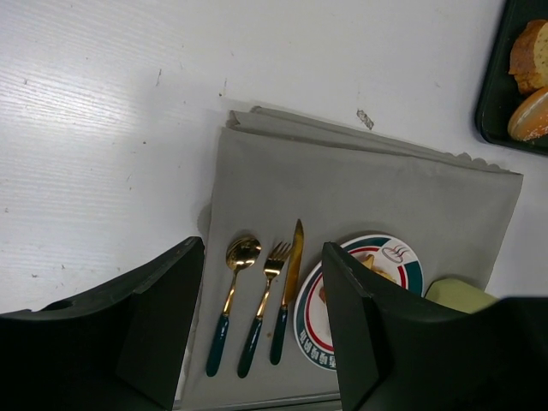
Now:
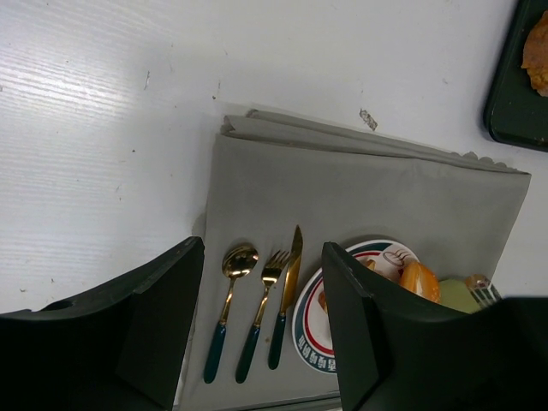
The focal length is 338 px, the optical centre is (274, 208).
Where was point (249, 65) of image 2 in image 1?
[253, 65]
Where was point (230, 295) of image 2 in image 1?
[233, 288]
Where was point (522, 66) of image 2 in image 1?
[510, 72]
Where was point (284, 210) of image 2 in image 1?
[286, 203]
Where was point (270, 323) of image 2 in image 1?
[271, 317]
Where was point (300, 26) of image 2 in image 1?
[300, 30]
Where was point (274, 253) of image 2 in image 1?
[276, 245]
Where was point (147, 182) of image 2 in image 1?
[156, 173]
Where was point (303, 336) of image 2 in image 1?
[304, 331]
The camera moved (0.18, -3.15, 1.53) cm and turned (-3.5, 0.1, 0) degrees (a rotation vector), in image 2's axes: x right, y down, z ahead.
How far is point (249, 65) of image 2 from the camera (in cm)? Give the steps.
In image 1: (253, 65)
Lens distortion: small
Corrected for the turn = (253, 65) rotated by (3.5, -0.1, 0) degrees = (252, 40)
Parallax in y = 40 - 65 = -25 px
Pixels from centre = 40 - 208 = -168 px
Depth = (focal length * move down - pixels from centre * move ahead) / parallax = (338 * (-3.15) - (-168) * 1.53) / (-25) = (-1064.7 - (-257.04)) / (-25) = -807.66 / (-25) = 32.3 cm
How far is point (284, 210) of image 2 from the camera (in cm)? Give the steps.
In image 1: (286, 203)
Lens distortion: small
Corrected for the turn = (286, 203) rotated by (3.5, -0.1, 0) degrees = (285, 182)
Parallax in y = 182 - 210 = -28 px
Pixels from centre = 182 - 208 = -26 px
Depth = (focal length * move down - pixels from centre * move ahead) / parallax = (338 * (-3.15) - (-26) * 1.53) / (-28) = (-1064.7 - (-39.78)) / (-28) = -1024.92 / (-28) = 36.6 cm
